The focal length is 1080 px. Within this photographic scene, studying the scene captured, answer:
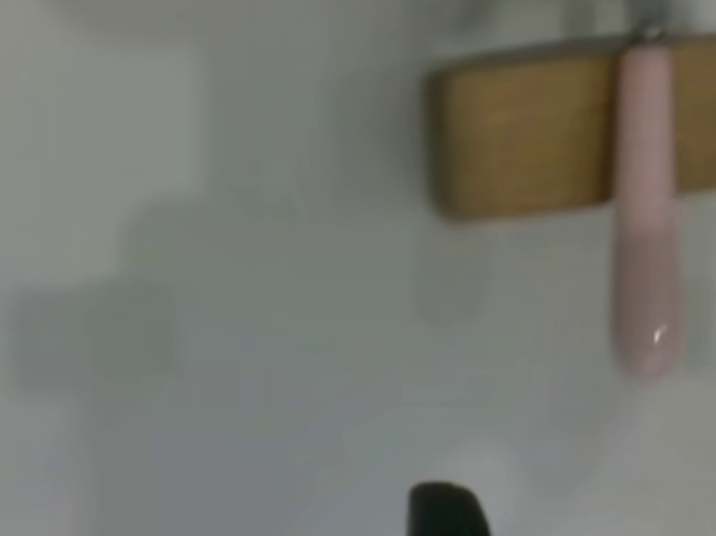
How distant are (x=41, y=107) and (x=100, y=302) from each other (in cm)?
4.9

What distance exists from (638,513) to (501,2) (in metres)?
0.131

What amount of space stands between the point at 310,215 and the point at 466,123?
0.047 meters

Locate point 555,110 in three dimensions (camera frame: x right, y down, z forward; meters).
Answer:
(0.041, -0.033, 0.234)

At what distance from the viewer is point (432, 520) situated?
11.3 centimetres

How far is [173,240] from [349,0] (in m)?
0.070

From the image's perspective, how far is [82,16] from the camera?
25.5 cm

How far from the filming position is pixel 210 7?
25.6 centimetres

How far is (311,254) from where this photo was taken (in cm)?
26.5

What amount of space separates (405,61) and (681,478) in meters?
0.125

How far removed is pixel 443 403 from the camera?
272 mm

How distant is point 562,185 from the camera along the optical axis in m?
0.233

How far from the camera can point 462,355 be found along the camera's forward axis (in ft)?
0.888

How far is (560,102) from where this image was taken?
0.234m

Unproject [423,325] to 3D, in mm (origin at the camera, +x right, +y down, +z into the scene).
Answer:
(16, 14, 269)

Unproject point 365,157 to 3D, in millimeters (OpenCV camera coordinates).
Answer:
(2, -27, 263)

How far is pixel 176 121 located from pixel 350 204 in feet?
0.151

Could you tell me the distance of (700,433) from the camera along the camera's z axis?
27.7 cm
